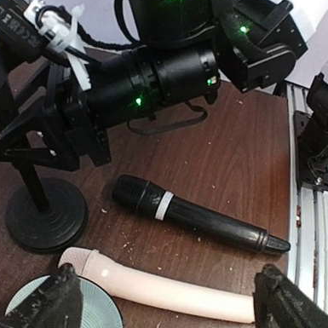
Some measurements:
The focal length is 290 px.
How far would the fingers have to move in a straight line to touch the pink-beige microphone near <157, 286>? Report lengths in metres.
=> about 0.197 metres
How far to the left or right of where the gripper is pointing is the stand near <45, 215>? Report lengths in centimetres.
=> left 14.9 centimetres
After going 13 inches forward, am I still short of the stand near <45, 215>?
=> no
